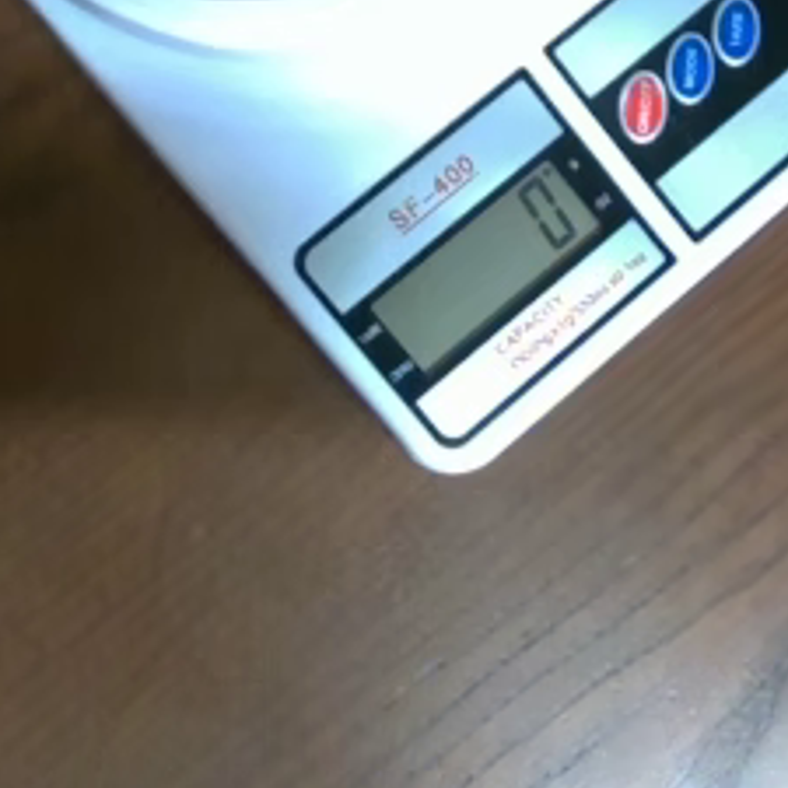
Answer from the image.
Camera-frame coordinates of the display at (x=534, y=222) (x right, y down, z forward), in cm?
[1.9, -3.8, 25.3]
